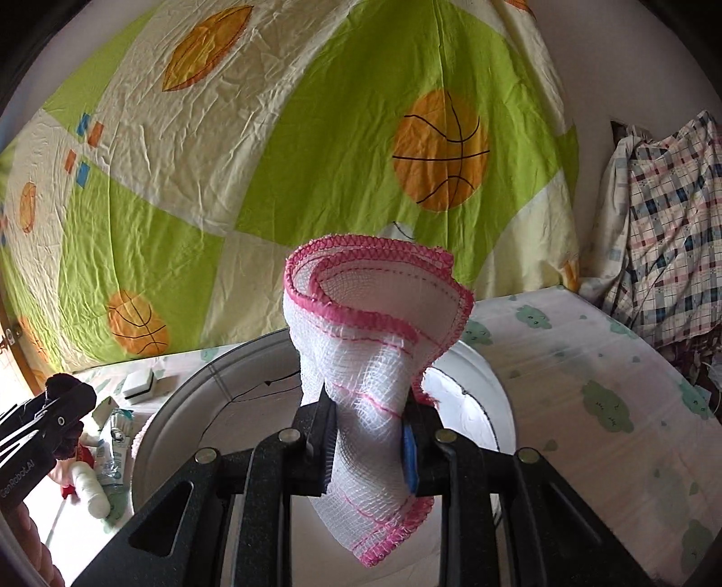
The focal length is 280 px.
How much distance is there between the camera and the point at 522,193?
31.3cm

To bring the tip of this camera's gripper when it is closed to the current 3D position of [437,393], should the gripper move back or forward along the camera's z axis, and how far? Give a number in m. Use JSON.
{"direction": "forward", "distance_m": 0.110}

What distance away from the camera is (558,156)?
0.865 feet

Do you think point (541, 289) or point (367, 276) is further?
point (541, 289)

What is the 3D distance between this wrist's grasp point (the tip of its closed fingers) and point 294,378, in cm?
18.9

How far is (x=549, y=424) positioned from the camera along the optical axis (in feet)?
0.577

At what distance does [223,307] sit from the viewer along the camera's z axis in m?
0.391

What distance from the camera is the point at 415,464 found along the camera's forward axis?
7.1 cm

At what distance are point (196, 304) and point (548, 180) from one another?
54.1 centimetres

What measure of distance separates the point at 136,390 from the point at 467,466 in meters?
0.446

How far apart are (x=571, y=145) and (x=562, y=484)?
17.21 inches

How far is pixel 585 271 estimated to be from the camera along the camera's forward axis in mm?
362

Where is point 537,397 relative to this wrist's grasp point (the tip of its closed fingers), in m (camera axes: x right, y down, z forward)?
(0.154, 0.041, 0.076)

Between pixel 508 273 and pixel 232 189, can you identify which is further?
pixel 508 273

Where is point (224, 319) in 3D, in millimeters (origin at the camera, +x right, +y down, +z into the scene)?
(-223, 14, 403)

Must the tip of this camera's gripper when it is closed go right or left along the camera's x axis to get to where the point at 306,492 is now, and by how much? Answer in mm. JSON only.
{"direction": "left", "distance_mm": 18}

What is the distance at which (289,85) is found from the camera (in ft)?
0.799

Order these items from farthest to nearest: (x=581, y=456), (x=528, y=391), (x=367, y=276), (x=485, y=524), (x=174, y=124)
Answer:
(x=174, y=124)
(x=528, y=391)
(x=581, y=456)
(x=367, y=276)
(x=485, y=524)

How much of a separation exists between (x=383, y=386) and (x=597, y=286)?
457 millimetres

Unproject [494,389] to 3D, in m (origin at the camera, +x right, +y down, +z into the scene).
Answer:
(0.085, 0.051, 0.161)

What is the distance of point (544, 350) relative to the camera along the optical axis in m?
0.258

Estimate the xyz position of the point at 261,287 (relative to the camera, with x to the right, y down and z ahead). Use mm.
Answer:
(-149, -33, 385)

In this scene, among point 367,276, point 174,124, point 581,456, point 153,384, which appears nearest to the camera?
point 367,276

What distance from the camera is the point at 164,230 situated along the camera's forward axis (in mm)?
305

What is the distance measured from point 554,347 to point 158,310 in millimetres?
563

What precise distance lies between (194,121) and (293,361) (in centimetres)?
33.7

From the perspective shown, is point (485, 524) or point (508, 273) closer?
point (485, 524)
